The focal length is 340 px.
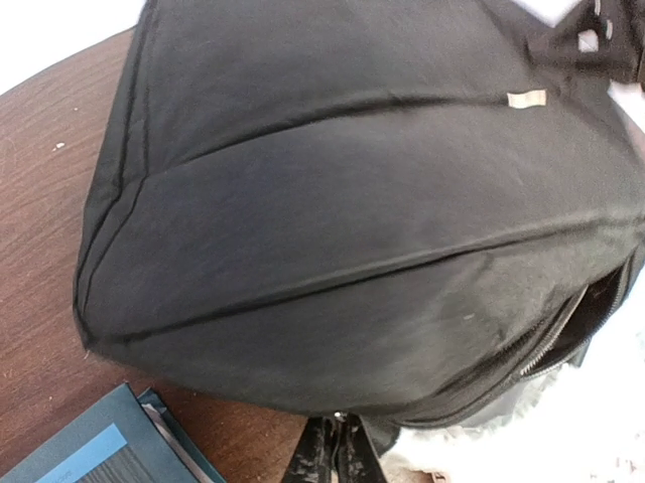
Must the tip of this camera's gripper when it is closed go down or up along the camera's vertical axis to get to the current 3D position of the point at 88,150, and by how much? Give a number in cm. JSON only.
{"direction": "up", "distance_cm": 13.6}

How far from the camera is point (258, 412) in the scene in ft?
0.535

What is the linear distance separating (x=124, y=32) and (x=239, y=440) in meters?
0.448

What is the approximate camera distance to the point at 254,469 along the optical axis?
149mm

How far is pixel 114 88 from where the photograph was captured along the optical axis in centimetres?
25.7

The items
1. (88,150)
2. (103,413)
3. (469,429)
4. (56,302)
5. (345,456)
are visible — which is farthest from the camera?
(88,150)

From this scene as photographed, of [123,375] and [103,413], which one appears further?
[123,375]

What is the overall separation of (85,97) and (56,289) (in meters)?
0.201

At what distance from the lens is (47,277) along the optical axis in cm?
17.4

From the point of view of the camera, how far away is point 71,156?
0.711ft

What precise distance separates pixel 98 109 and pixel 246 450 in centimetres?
30.3

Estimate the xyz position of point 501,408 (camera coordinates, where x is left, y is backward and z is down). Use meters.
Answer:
(-0.081, -0.137, 0.075)

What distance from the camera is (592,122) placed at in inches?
8.98

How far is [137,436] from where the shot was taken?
0.116m

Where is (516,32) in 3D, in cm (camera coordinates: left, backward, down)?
(-18.6, -25.8, -22.1)

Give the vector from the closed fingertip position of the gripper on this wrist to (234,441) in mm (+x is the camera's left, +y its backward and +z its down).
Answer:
(52, -61, 46)

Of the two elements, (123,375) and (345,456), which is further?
(123,375)

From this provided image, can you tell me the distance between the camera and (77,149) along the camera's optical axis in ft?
0.723

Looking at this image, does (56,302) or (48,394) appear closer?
(48,394)

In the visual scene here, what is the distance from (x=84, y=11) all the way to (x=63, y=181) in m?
0.264

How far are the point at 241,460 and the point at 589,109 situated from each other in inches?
15.11

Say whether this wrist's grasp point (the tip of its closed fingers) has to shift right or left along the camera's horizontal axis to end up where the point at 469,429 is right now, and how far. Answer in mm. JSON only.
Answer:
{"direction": "right", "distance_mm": 66}

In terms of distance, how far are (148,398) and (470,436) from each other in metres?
0.168

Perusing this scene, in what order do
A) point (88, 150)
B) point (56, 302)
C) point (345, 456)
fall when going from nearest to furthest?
1. point (345, 456)
2. point (56, 302)
3. point (88, 150)

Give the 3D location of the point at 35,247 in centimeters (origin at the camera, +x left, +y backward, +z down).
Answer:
(21.3, -18.1, -0.4)

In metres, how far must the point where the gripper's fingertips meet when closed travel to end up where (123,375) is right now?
0.137

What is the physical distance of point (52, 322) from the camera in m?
0.162
